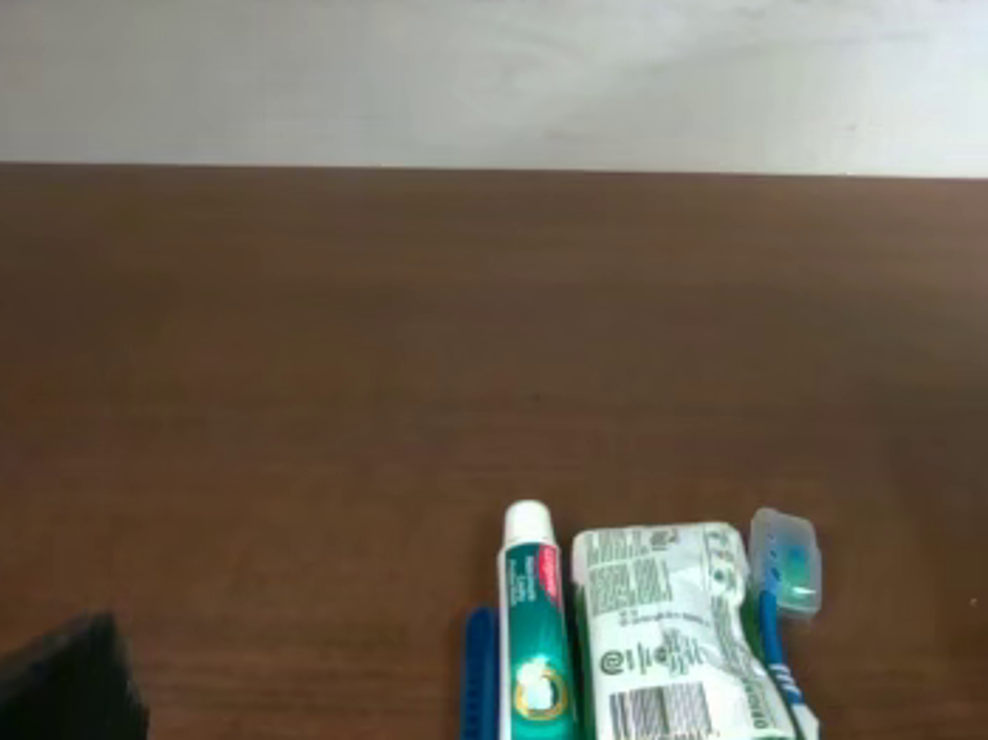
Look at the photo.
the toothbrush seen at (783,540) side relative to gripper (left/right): right
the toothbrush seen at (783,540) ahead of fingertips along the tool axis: 0.184 metres
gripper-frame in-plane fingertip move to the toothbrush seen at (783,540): right 0.069 metres / down 0.133 metres
